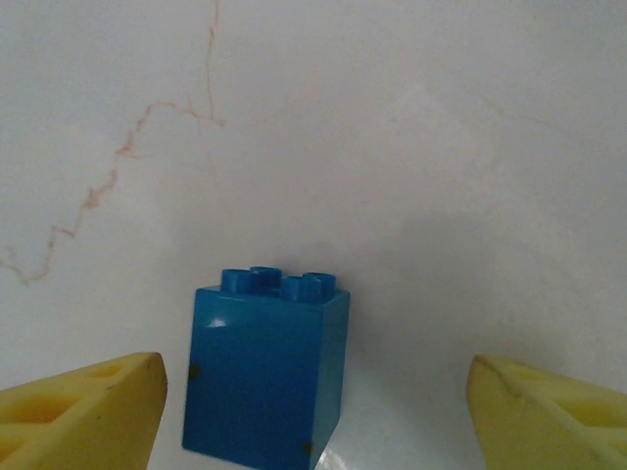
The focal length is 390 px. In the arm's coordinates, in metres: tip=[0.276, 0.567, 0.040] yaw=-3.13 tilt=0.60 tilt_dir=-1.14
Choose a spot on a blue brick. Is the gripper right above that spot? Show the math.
Blue brick: at (265, 367)
Where the gripper would land: (317, 372)
Offset right in the picture ≈ -0.008 m
Offset up in the picture ≈ 0.004 m
Picture right, in the arm's axes = (cos(yaw), sin(yaw)) = (cos(-3.13), sin(-3.13)) = (-1.000, -0.012)
Picture up, in the arm's axes = (-sin(yaw), cos(yaw)) = (0.012, -1.000)
Move = offset right × picture right + offset up × picture up = -0.008 × (-1.000, -0.012) + 0.004 × (0.012, -1.000) = (0.008, -0.004) m
Target = tip + move = (0.276, 0.567) + (0.008, -0.004) = (0.284, 0.563) m
Length of the move = √(0.008² + (-0.004)²) = 0.009 m
Lined up (within 0.02 m)? 0.009 < 0.02, so yes
